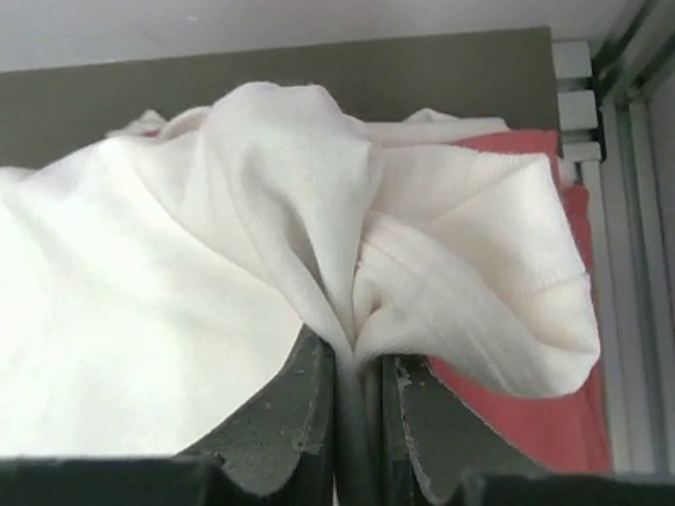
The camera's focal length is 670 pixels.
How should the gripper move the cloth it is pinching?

Keep a firm pinch and lift it slowly so that it doesn't slip or drag other things along.

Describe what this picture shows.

A dark two-jawed gripper pinches a bunched piece of cloth, with some reddish material and a dark flat panel behind it.

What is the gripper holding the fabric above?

Red material and a dark flat surface

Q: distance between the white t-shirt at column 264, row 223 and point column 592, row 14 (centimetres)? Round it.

28 centimeters

